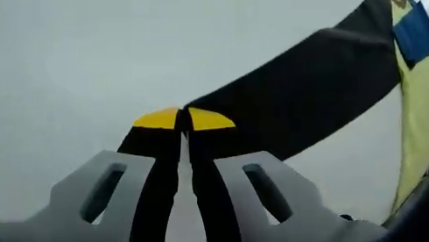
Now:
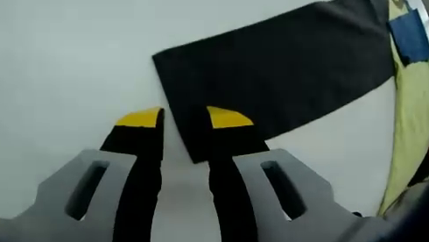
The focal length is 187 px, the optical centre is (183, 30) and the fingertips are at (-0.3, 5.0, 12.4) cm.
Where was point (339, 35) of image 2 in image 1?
[345, 58]
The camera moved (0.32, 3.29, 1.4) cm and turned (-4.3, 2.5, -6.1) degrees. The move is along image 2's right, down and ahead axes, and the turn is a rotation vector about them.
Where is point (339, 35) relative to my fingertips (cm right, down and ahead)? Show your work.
Same point in image 1: (345, 58)
Lens distortion: too large to triangulate
Estimated depth: about 15.1 cm
Right of the camera: about 17.2 cm
Down from the camera: about 0.6 cm
From the fingertips = (right, down, depth) - fingertips = (17.2, 0.6, 15.1) - (-0.3, 5.0, 12.4) = (17.5, -4.4, 2.7) cm
Would the fingertips close on that exact spot? no
